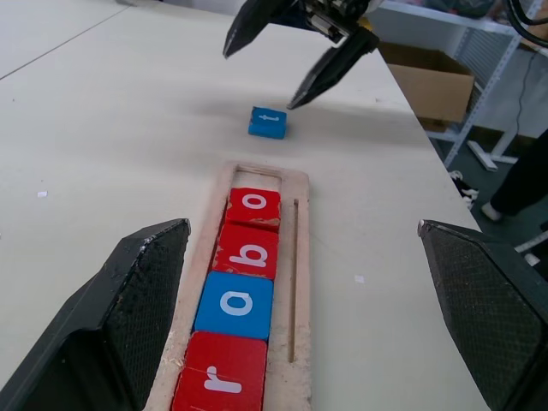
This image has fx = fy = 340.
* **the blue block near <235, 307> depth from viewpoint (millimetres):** 155
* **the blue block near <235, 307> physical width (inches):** 1.3
